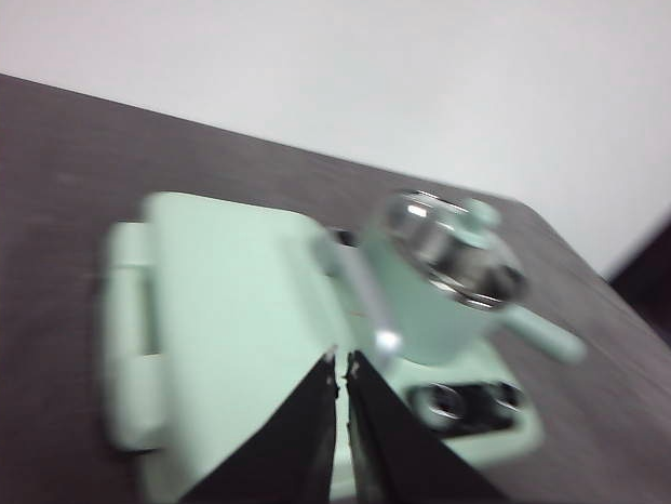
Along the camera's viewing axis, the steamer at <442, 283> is 39.2 cm out.
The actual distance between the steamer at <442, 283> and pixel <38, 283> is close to 32.1 cm.
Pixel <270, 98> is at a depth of 74.2 cm.
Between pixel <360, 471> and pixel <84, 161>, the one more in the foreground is pixel <360, 471>.
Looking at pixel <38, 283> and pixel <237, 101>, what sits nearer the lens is pixel <38, 283>.
